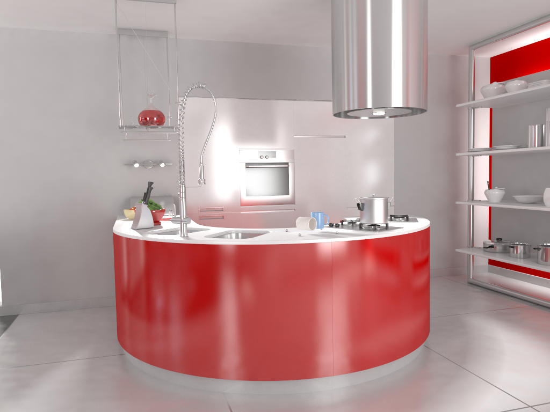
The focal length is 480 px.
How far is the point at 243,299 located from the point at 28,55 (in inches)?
128

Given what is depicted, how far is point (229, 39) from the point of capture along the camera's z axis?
477cm

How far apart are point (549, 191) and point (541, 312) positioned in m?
1.06

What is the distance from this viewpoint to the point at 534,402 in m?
2.54

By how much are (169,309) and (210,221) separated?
2127mm

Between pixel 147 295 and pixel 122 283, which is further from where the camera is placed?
pixel 122 283

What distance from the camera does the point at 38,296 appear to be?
14.6 feet

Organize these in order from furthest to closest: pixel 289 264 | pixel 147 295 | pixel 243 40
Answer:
pixel 243 40
pixel 147 295
pixel 289 264

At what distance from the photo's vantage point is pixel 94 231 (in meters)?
4.55

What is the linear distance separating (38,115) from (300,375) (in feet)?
11.1

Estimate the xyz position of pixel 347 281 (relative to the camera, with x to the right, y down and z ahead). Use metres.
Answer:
(0.41, 0.43, 2.69)

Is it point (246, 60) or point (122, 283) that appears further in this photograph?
point (246, 60)

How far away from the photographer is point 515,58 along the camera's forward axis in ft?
17.5

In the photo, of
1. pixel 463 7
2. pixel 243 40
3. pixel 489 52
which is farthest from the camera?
pixel 489 52

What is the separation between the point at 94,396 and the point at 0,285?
245 cm

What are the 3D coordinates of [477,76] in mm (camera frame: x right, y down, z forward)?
(2410, -1539, 5675)

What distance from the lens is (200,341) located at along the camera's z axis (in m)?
2.71

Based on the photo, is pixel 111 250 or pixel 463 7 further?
pixel 111 250

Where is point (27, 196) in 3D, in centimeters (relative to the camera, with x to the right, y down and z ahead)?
(-227, -9, 437)

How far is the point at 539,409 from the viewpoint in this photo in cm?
247

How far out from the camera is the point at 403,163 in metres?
5.46

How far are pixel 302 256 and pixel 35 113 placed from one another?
10.2 feet

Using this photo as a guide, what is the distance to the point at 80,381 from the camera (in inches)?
115
